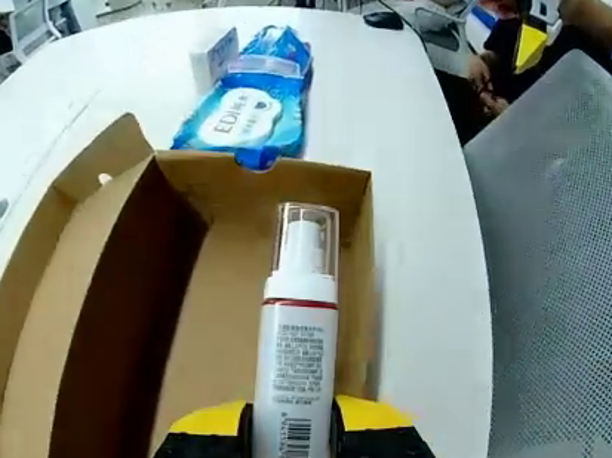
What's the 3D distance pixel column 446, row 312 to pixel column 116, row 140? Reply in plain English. 302mm or so.
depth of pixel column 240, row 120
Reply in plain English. About 310mm from the camera.
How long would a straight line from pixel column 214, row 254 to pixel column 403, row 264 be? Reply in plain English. Roughly 165mm in a straight line.
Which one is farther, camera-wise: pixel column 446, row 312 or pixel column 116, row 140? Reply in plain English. Pixel column 446, row 312 is deeper.
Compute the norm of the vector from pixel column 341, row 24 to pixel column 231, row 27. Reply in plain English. Somewhere around 297mm.
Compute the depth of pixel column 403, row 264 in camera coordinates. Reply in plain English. The camera is 267mm from pixel column 403, row 264.
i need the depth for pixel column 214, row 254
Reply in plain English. Pixel column 214, row 254 sits about 256mm away.
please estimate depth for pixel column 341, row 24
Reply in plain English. Approximately 587mm.
